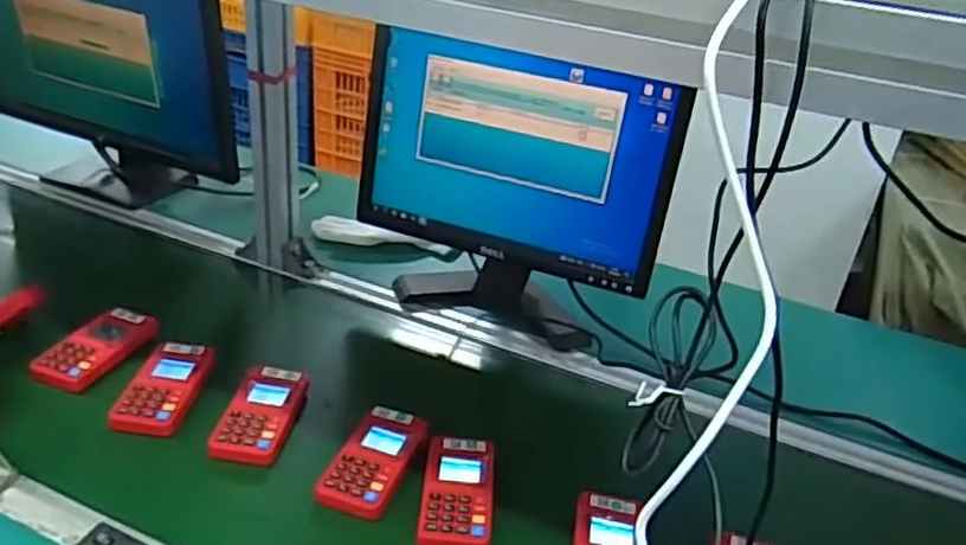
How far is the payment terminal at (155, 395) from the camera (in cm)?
78.2
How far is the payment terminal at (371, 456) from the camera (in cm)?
70.1
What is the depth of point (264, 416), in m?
0.735
